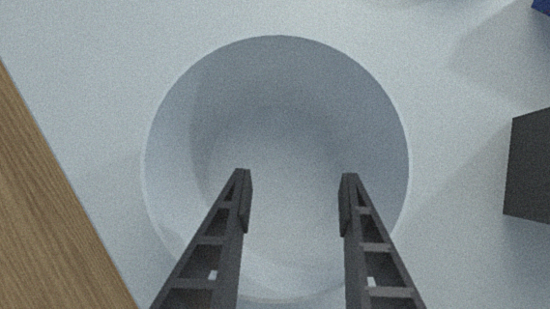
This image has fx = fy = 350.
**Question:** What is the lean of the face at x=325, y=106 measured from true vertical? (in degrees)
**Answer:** 16°

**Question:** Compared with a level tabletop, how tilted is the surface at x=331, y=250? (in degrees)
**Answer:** 78°

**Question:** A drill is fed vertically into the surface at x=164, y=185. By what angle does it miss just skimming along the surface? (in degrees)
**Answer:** 9°

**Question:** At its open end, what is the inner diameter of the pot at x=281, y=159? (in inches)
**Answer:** 4 inches

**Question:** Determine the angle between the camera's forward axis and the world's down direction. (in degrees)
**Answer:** 6°

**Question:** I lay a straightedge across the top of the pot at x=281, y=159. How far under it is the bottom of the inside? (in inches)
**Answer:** 3 inches

